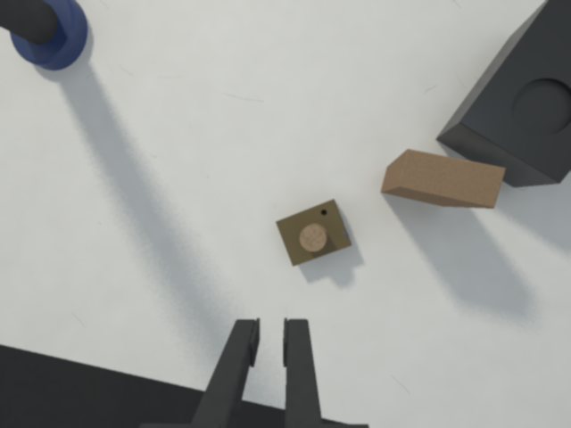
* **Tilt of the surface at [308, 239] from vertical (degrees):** 90
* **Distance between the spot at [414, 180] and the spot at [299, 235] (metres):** 0.13
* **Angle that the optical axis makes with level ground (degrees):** 79
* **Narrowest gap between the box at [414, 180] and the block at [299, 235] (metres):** 0.04
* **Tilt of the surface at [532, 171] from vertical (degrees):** 2
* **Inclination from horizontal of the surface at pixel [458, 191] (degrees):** 0
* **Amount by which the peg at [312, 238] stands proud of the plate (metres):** 0.02
